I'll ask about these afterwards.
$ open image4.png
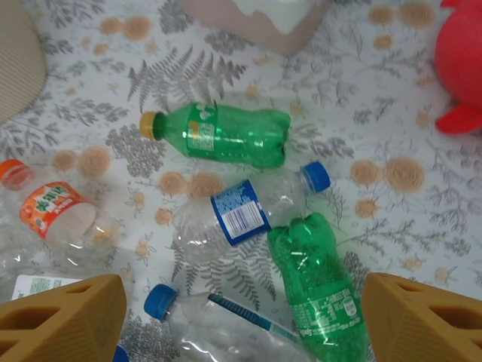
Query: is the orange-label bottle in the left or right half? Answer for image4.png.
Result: left
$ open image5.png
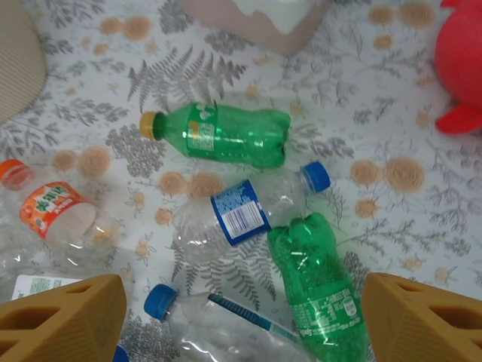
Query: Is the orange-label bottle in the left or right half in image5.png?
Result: left
